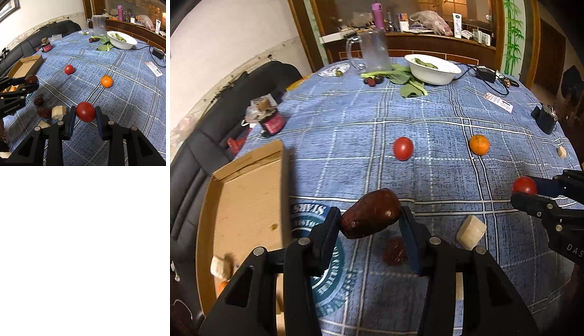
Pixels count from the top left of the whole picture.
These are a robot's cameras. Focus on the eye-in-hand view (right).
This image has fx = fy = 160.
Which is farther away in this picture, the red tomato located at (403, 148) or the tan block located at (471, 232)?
The red tomato.

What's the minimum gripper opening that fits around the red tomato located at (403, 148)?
29mm.

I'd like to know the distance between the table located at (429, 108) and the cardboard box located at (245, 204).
383mm.

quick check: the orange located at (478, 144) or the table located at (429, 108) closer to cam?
The orange.

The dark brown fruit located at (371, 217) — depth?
100mm.

